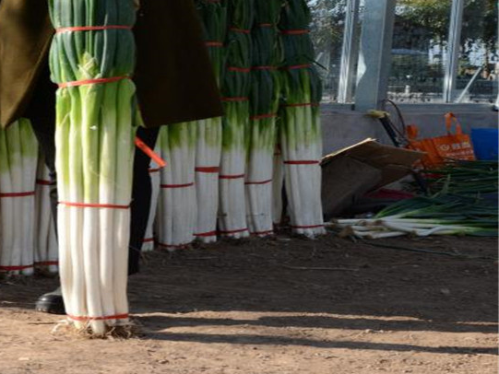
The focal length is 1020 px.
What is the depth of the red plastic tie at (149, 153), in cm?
322.9
